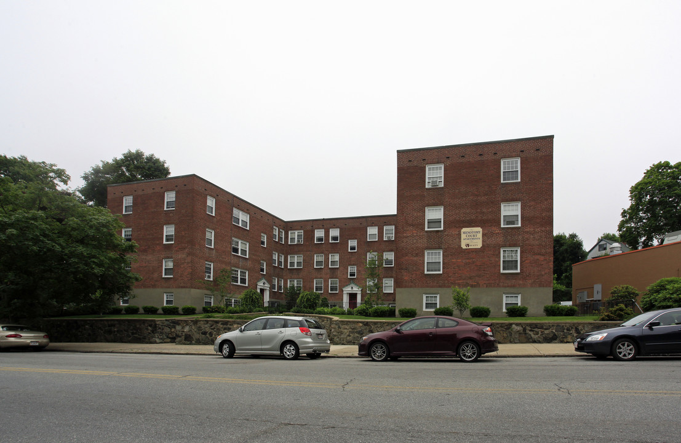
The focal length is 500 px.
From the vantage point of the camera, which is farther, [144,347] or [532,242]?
[532,242]

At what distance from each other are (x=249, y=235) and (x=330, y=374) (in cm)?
3527

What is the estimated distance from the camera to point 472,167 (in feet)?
104

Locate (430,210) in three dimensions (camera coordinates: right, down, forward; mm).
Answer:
(5884, -701, 32219)

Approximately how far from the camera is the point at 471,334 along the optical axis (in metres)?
15.1

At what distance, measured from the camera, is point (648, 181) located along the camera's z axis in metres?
51.3

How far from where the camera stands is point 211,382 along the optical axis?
34.4ft

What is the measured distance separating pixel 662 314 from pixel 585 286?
27460 mm

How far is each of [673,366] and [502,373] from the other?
4.65 m

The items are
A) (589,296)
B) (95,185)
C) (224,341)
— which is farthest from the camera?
(95,185)

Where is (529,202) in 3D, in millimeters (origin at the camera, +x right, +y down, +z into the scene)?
(11652, -1196, 30547)

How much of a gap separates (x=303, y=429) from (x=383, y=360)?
398 inches

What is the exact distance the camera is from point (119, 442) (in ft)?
19.3

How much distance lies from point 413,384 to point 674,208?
169 ft

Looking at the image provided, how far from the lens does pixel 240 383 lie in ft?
33.9

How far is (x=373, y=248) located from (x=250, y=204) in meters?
13.6

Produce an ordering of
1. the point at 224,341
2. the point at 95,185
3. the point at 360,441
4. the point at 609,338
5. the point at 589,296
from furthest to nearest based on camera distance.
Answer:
the point at 95,185 > the point at 589,296 > the point at 224,341 > the point at 609,338 > the point at 360,441

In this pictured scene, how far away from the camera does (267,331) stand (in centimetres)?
1772

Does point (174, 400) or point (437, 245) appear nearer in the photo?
point (174, 400)

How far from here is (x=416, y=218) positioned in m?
32.4

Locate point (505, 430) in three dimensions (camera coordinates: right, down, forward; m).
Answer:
(2.04, 2.59, 6.14)

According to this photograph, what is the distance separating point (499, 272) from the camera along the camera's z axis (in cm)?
3048

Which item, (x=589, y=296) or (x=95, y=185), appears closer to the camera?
(x=589, y=296)
